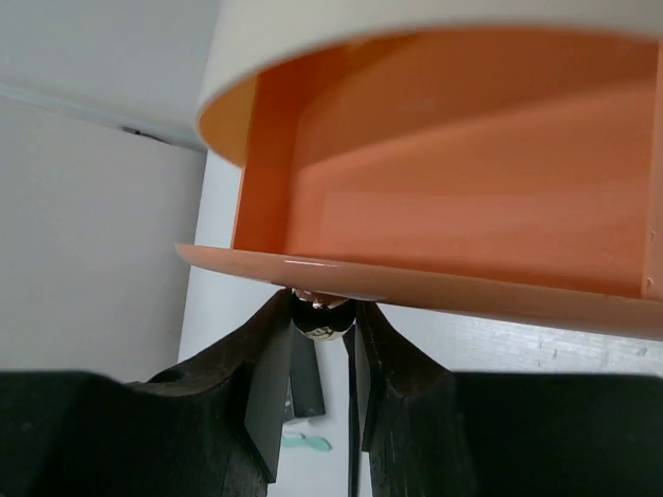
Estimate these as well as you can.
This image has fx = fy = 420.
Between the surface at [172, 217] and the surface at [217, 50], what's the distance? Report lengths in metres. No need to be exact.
0.90 metres.
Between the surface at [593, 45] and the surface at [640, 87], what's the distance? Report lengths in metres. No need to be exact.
0.02 metres.
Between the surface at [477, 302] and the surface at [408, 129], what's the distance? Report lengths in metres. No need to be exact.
0.10 metres.
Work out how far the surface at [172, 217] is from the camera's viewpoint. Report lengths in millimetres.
965 millimetres.
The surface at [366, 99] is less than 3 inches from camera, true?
No.
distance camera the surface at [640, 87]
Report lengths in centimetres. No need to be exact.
10 centimetres.
